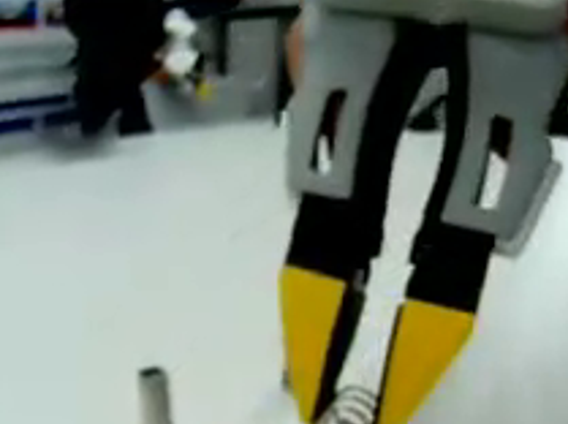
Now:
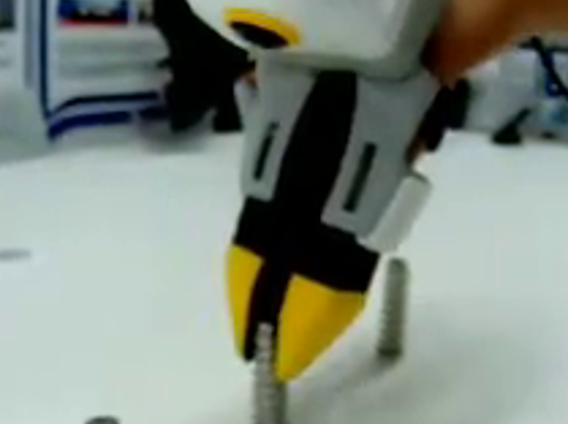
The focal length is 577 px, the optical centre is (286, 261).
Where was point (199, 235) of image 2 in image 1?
[109, 250]
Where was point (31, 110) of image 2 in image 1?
out of view
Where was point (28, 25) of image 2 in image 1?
out of view
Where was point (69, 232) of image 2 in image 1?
out of view
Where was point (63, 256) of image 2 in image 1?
out of view
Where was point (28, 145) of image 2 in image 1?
out of view
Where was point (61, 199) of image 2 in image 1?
out of view
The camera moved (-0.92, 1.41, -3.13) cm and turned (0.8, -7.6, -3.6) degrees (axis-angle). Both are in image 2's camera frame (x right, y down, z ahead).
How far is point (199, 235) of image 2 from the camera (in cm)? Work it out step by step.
In image 1: (109, 250)
Lens distortion: too large to triangulate
Depth: about 55.9 cm
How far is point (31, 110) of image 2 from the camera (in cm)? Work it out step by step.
In image 1: out of view, so can't triangulate
Depth: about 108.5 cm
